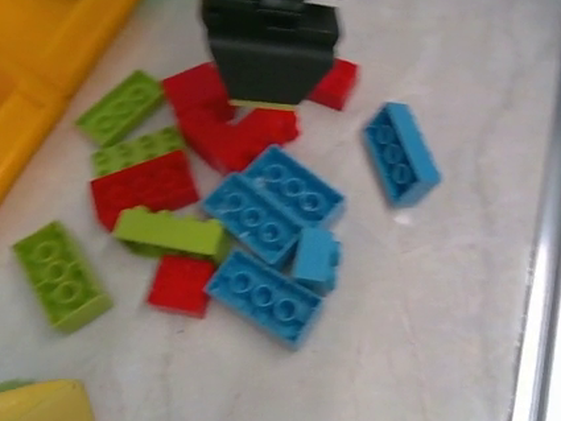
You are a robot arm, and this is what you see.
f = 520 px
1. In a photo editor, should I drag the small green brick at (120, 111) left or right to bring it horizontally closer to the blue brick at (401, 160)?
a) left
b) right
b) right
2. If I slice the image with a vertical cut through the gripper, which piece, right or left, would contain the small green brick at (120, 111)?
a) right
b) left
b) left
